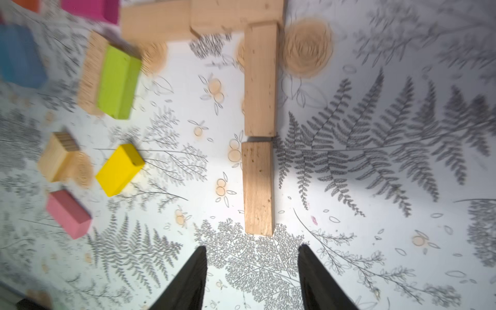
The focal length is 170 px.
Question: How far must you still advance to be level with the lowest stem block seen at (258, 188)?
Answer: Roughly 5.6 centimetres ahead of the tips.

